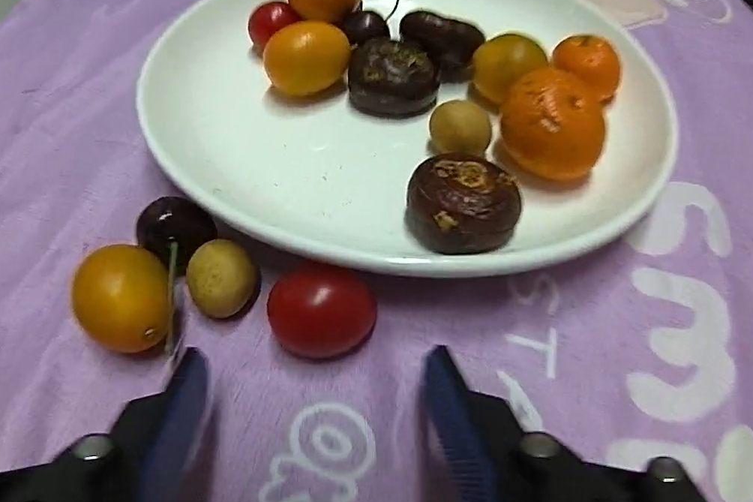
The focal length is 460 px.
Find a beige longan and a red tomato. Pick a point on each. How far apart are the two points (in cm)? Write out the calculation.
Beige longan: at (219, 276), depth ≈ 14.5 cm
Red tomato: at (319, 310), depth ≈ 13.1 cm
Gap in the image plane ≈ 3.3 cm
Depth gap = 14.5 − 13.1 = 1.4 cm
Distance = √(gap in the image plane² + depth gap²) = √(3.3² + 1.4²) = 3.6 cm
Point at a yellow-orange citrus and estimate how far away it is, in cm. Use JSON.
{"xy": [122, 299], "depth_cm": 13.1}
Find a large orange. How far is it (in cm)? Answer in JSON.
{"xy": [553, 124], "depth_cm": 14.8}
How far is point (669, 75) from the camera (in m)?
0.217
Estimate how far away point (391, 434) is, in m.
0.128
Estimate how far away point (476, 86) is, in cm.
19.5
